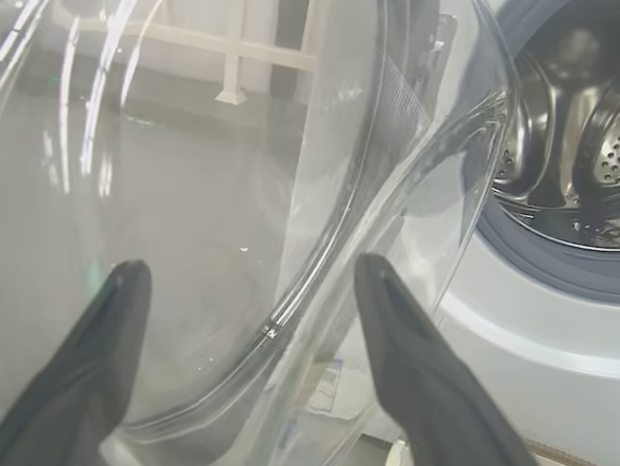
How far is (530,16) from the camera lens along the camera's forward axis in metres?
0.377

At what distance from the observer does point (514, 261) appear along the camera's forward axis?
0.493 meters

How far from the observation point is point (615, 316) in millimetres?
491

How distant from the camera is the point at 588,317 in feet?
1.633

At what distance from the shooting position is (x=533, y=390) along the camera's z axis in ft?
1.791

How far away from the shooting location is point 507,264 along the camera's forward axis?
49.5cm
